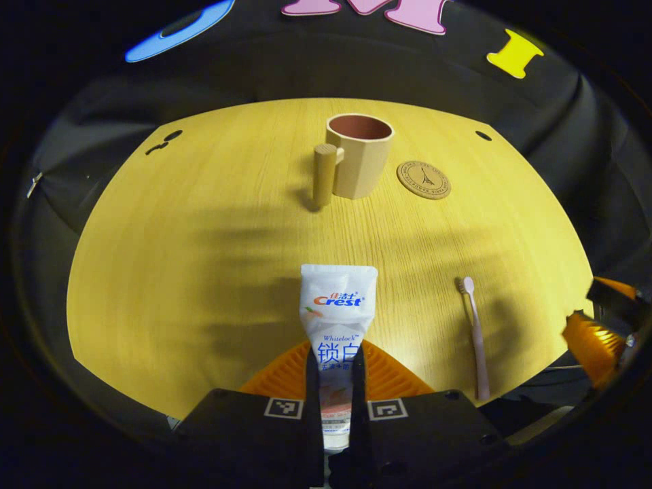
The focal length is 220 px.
the point at (265, 127) z-depth (mm) ... 381
the point at (466, 219) distance from the point at (184, 266) (mm) ... 399
farther from lens, the point at (206, 111) or the point at (466, 219) ... point at (206, 111)
